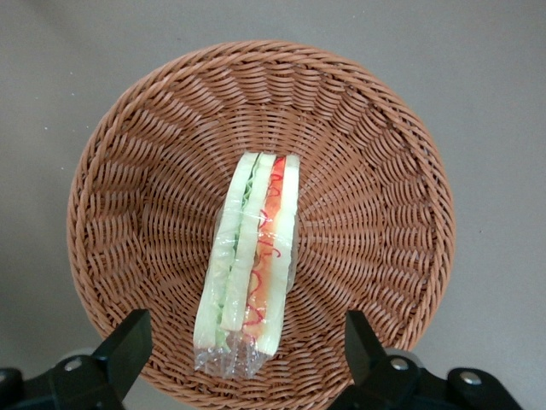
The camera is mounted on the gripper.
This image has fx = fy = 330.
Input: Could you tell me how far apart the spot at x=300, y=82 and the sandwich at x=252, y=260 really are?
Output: About 13.9 centimeters
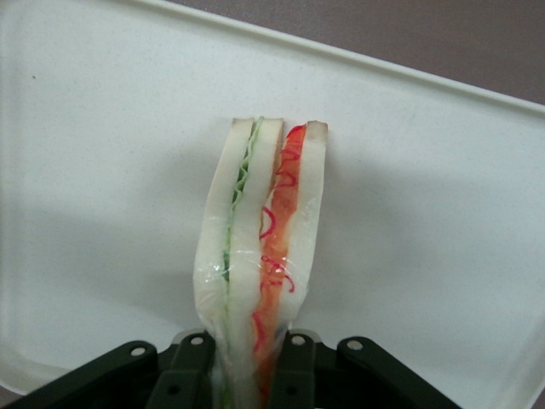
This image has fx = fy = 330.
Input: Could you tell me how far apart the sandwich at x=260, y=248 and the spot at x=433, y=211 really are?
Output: About 12.4 centimeters
